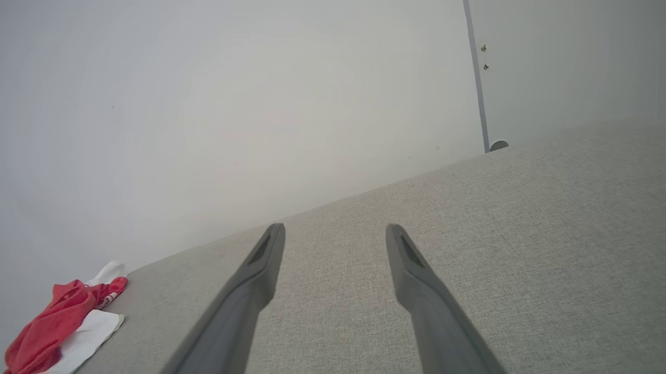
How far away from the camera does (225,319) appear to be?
0.068 m

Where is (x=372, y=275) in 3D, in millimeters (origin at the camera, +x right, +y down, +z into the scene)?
(41, 92, 266)

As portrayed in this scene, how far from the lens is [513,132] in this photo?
0.613 m

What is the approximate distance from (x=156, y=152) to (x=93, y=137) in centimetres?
16.4

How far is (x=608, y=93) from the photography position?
546 millimetres

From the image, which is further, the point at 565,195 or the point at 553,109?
the point at 553,109

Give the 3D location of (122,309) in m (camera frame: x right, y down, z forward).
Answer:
(-0.357, 0.210, 0.425)

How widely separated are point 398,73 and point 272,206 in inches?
17.26

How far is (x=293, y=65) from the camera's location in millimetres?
525

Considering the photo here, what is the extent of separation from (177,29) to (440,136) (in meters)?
0.588

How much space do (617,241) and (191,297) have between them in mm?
477

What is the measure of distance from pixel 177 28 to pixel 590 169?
0.699 metres

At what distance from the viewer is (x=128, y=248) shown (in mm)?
803

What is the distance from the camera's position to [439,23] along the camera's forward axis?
476 mm

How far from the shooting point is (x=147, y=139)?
2.017 feet

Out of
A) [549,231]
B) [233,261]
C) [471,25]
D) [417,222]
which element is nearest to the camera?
[549,231]

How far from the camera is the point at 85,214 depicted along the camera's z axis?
2.457 ft

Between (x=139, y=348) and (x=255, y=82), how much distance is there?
0.490 metres

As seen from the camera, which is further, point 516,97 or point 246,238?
point 516,97

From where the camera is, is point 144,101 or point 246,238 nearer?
point 246,238

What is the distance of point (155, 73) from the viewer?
539 mm

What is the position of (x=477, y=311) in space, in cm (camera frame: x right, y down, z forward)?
(11.2, 9.7, 19.8)

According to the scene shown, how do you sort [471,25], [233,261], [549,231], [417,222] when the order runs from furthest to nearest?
[471,25] → [233,261] → [417,222] → [549,231]
